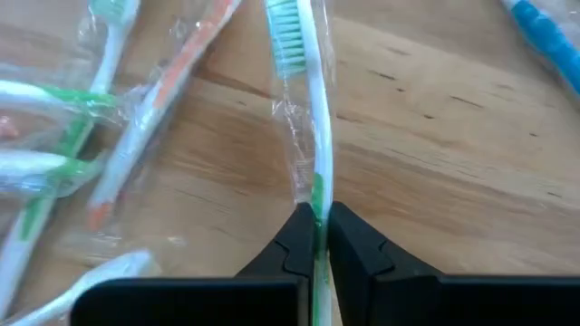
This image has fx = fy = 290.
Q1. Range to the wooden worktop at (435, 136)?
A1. 0.145 metres

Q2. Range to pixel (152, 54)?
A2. 0.133 metres

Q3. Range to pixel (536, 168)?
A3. 0.150 metres

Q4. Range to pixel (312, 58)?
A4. 0.122 metres

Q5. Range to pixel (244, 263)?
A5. 0.140 metres

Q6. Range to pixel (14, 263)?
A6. 0.125 metres

